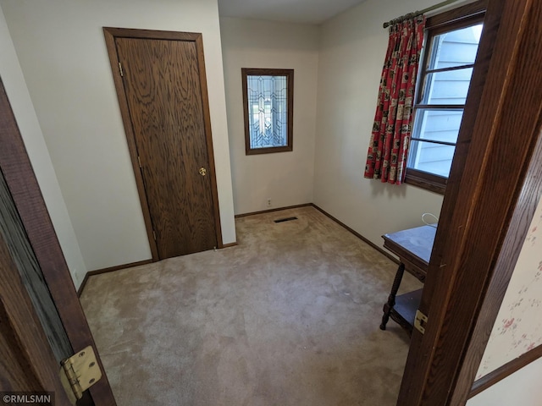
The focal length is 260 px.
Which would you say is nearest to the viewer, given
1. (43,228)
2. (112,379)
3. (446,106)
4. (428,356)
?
(43,228)

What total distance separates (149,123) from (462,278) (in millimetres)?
2513

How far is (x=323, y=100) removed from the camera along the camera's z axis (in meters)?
3.51

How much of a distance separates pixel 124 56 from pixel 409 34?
236 centimetres

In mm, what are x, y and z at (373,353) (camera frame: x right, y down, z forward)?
(682, 996, 1698)

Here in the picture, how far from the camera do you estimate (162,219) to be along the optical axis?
2.66 meters

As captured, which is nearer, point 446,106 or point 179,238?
point 446,106

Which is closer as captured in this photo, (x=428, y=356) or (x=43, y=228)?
(x=43, y=228)

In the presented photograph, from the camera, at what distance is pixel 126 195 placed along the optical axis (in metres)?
2.49

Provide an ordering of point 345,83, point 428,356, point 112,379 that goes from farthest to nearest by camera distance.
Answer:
point 345,83
point 112,379
point 428,356

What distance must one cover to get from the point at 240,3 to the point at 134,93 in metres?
1.42

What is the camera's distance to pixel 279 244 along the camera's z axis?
3.06 metres

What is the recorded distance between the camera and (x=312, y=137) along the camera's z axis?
3848 millimetres

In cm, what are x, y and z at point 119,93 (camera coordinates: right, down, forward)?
(-129, -94, 219)

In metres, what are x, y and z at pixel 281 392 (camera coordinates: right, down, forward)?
(0.06, 1.09, 1.48)

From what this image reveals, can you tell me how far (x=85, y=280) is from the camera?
249 centimetres

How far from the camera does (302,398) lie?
1442 millimetres

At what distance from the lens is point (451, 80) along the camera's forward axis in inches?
79.7

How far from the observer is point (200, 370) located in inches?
63.6

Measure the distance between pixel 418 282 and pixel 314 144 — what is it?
2322 millimetres

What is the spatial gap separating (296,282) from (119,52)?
8.21 ft

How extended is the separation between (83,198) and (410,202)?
3.06 metres

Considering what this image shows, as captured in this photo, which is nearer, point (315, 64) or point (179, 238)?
point (179, 238)
